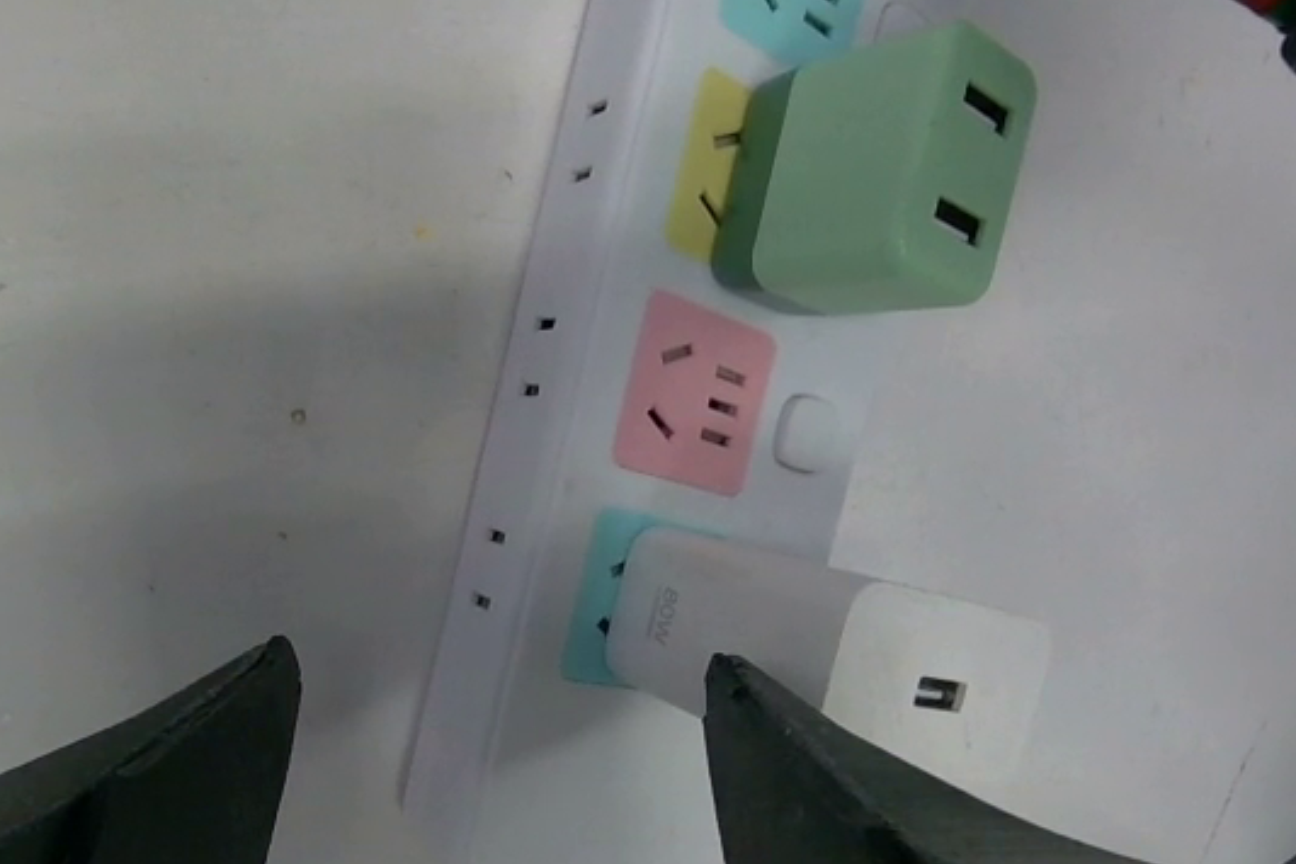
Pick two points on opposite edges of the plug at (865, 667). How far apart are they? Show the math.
Physical size ≈ 7.5 cm
Edge pixels: (618, 600), (1032, 713)
Size in the image = sqrt((1032 - 618)^2 + (713 - 600)^2) = 429 px
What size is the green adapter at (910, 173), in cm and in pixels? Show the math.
Physical size ≈ 4.9 cm
Edge pixels: (744, 133), (1010, 198)
Size in the image = sqrt((1010 - 744)^2 + (198 - 133)^2) = 274 px
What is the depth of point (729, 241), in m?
0.178
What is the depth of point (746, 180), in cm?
17.6
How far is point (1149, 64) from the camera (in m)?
0.283
